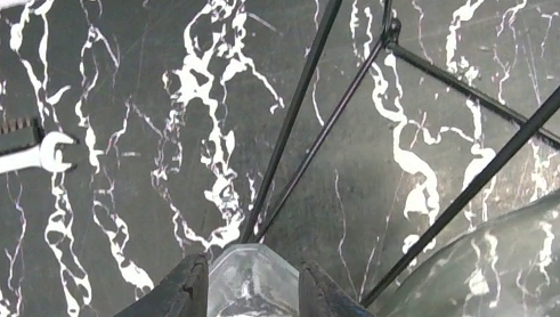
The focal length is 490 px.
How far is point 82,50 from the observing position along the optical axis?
0.396m

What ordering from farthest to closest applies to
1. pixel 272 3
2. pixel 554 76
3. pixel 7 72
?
1. pixel 7 72
2. pixel 272 3
3. pixel 554 76

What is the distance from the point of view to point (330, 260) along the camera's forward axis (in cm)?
34.5

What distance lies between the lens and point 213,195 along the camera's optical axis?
365mm

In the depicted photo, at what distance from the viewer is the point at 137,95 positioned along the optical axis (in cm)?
38.4

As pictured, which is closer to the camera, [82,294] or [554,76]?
[554,76]

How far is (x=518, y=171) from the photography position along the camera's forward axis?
12.84 inches

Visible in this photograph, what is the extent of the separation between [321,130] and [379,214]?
7.1 cm

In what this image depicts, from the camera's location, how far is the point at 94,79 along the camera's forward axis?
392 mm

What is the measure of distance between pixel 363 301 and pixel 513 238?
183mm

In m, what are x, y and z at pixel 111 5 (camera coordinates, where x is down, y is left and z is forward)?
(-0.120, 0.133, 0.394)

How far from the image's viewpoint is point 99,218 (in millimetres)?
382

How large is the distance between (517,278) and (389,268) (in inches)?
6.87

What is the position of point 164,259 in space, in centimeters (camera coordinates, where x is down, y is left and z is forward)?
(7.7, 8.8, 36.9)

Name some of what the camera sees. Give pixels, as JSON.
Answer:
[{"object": "clear glass bottle", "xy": [248, 299]}, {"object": "black wire wine rack", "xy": [311, 65]}]

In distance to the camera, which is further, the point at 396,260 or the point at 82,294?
the point at 82,294

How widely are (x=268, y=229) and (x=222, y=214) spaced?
0.118ft

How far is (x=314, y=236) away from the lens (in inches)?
13.71
